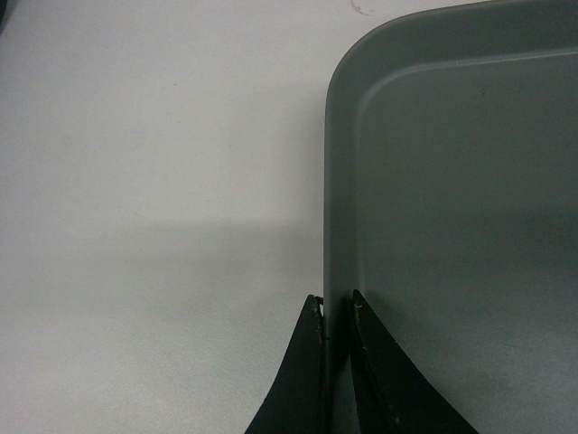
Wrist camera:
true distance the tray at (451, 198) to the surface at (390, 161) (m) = 0.023
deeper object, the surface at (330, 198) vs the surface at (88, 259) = surface at (88, 259)
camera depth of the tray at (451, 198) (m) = 0.113
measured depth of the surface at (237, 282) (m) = 0.129
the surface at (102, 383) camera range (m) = 0.124
